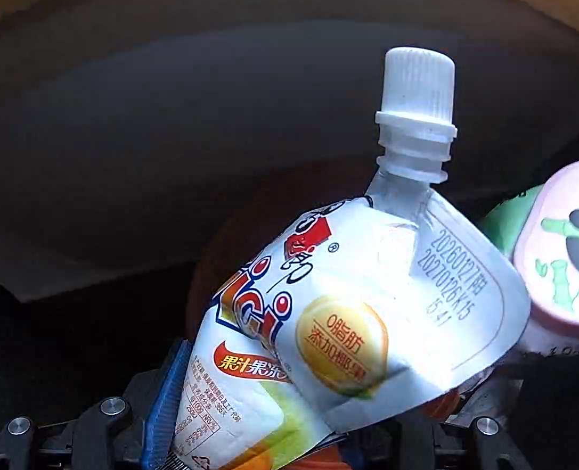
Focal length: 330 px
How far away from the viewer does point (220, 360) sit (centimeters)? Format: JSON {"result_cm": 7.1}
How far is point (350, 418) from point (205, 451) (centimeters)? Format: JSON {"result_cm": 3.8}
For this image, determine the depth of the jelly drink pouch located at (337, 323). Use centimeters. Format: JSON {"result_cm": 5.7}
